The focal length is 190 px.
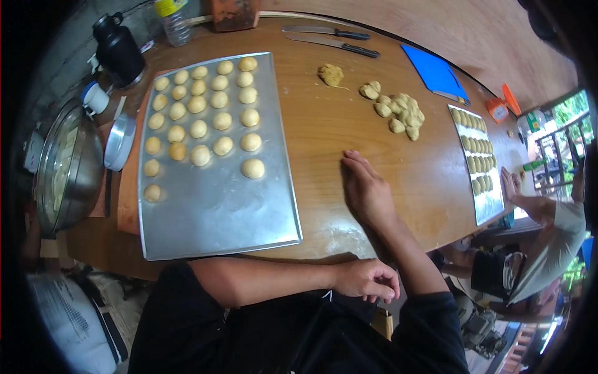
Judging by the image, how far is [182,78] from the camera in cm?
32.5

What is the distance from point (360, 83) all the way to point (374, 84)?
0.040m

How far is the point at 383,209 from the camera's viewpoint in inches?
13.10

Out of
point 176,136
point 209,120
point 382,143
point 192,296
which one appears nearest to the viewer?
point 192,296

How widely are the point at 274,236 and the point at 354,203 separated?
16.4 cm

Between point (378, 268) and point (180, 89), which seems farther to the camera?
point (180, 89)

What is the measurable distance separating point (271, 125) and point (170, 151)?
0.208 metres

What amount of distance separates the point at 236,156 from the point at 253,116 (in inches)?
3.31

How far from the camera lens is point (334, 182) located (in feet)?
1.262

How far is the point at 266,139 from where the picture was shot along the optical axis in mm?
355

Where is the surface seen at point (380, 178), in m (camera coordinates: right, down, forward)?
(0.139, -0.017, 0.348)

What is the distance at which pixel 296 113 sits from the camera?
39.5cm

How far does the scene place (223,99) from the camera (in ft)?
1.095

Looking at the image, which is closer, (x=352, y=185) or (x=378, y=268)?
(x=378, y=268)

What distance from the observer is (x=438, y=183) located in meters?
0.448

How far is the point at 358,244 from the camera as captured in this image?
1.232 feet

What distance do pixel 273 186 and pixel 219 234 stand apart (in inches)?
5.20

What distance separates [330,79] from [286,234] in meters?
0.373

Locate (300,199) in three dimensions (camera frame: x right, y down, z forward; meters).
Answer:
(-0.013, 0.022, 0.359)

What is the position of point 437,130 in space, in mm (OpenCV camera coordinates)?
(411, -180, 487)

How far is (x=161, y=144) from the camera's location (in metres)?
0.311

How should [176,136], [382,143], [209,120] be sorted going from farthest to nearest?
1. [382,143]
2. [209,120]
3. [176,136]

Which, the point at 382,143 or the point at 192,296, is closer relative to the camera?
the point at 192,296
